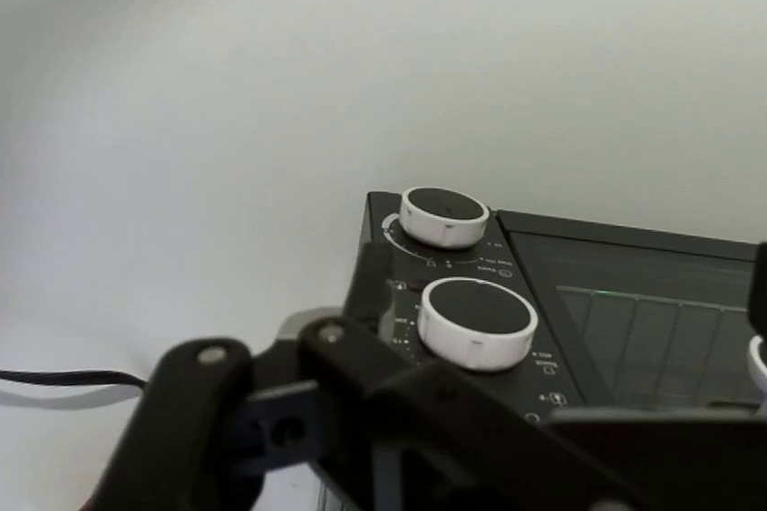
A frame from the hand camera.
Based on the image, is the top knob at (443, 217) more than 7.6 centimetres across? True or false? Answer: False
The bottom knob at (476, 317) needs to end up where the top knob at (443, 217) is; how far left/right, up/down and forward/back should it go by the camera's axes? Answer: Left 1.2 centimetres, up 3.1 centimetres, forward 6.8 centimetres
